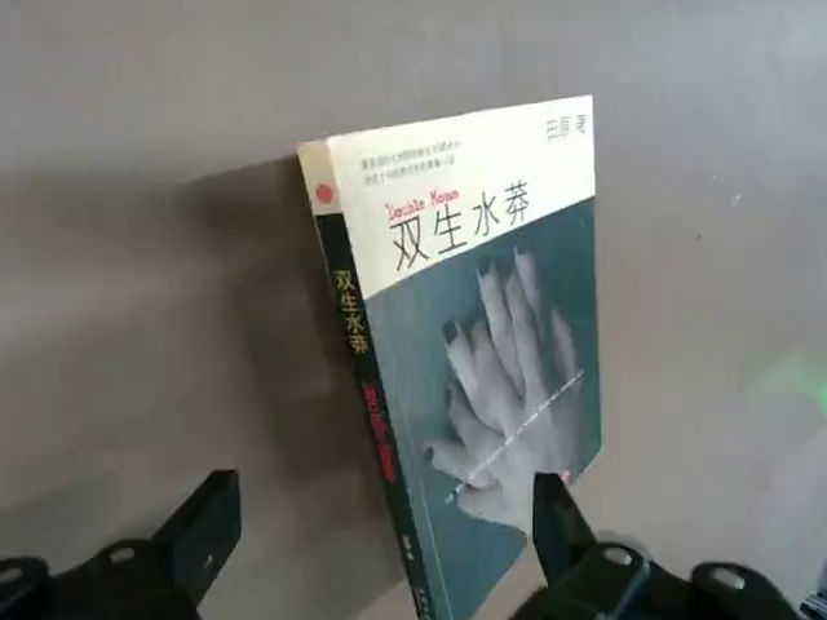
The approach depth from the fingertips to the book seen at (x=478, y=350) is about 6 centimeters.
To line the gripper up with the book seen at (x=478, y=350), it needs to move 3 centimeters to the right.
